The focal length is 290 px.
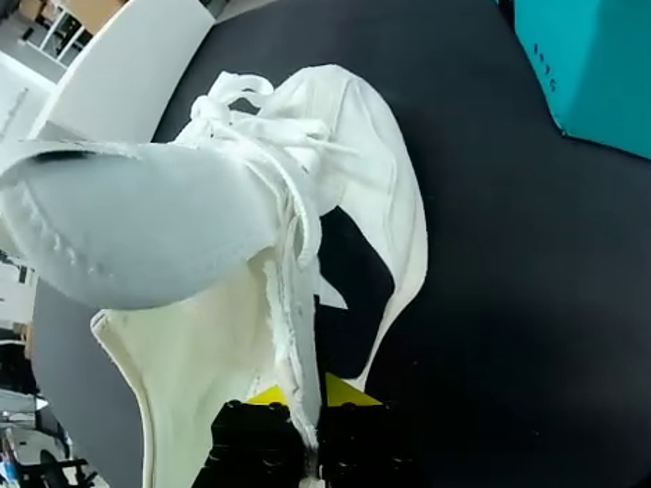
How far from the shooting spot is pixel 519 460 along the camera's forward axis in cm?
10.1

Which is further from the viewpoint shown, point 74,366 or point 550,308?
point 74,366

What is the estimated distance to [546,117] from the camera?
0.152 meters

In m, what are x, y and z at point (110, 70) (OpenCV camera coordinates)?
(-0.238, -0.206, 0.221)

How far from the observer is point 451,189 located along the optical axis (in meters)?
0.163

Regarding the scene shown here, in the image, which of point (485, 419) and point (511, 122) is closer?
point (485, 419)

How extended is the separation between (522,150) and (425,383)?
6.14 inches

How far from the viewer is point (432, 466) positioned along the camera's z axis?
0.389ft

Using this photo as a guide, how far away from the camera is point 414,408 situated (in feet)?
0.439

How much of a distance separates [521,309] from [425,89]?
0.543 feet

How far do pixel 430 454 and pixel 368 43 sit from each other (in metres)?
0.320

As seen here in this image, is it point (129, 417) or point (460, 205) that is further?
point (129, 417)

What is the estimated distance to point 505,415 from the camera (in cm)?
11.4

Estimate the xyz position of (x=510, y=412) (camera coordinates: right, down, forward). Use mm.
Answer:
(100, 86, 114)

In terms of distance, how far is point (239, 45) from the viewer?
0.309m

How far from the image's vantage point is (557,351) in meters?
0.114

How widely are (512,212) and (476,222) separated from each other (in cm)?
2.4
